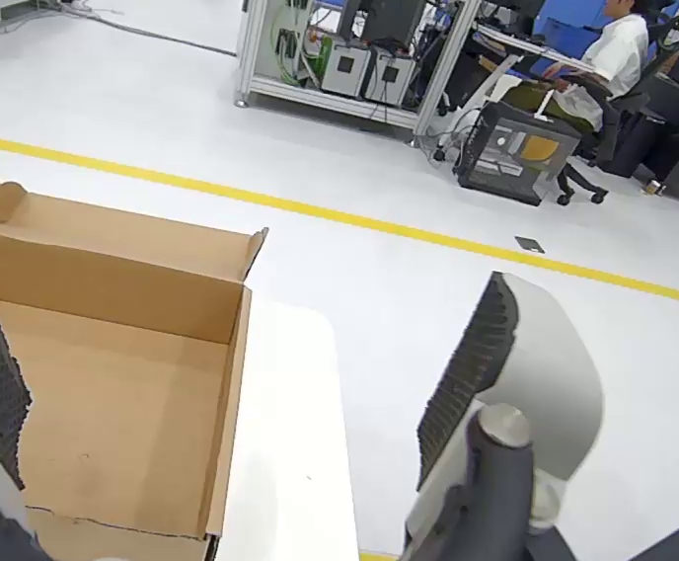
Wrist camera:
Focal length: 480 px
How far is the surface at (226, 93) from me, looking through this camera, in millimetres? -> 2972
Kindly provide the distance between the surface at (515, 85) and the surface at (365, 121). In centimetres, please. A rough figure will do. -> 93
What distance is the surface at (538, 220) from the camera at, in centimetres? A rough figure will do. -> 283
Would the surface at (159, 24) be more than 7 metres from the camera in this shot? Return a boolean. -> False
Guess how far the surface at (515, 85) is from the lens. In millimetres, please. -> 3039
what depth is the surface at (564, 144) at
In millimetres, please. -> 2940
